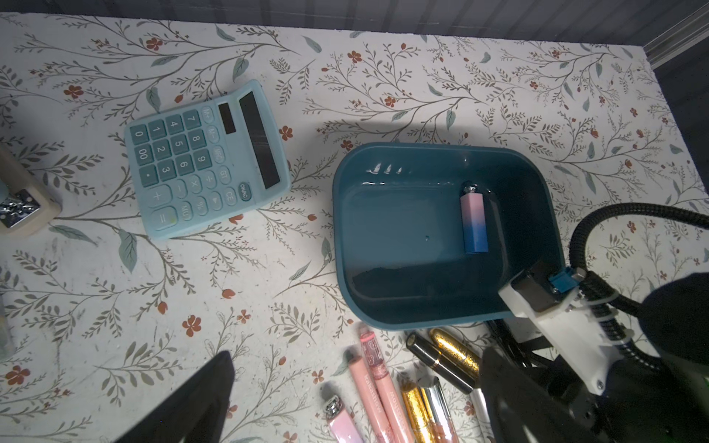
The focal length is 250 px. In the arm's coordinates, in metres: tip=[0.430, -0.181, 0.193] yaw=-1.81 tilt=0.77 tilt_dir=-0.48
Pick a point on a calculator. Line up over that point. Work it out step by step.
Calculator: at (208, 162)
Spot straight below the gripper: (317, 320)
Offset right in the image ≈ -0.114 m
Offset up in the image ≈ 0.143 m
Image right, in the arm's axes = (cos(yaw), sin(yaw)) = (cos(-1.81), sin(-1.81)) = (-0.237, -0.972)
Image up, in the arm's axes = (-sin(yaw), cos(yaw)) = (0.972, -0.237)
Move = offset right * image right + offset up * image up = -0.114 * (-0.237, -0.972) + 0.143 * (0.972, -0.237) = (0.166, 0.077) m
Goal = tip + move = (0.430, -0.181) + (0.166, 0.077) = (0.596, -0.104) m
Length of the move = sqrt(0.166^2 + 0.077^2) = 0.183 m
Already lined up (within 0.02 m)? 0.183 >= 0.02, so no
